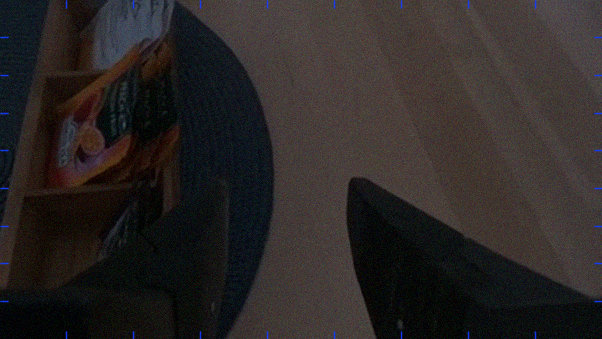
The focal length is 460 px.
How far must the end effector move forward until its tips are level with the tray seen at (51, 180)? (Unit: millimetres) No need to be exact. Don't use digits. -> one hundred twenty millimetres
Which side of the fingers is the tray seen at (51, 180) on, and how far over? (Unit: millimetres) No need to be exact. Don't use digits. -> one hundred seventeen millimetres to the left
